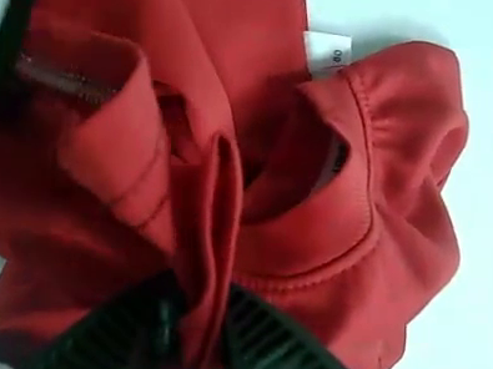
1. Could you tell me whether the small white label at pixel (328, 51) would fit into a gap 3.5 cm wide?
yes
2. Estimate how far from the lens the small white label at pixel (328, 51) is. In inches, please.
~8.2 in
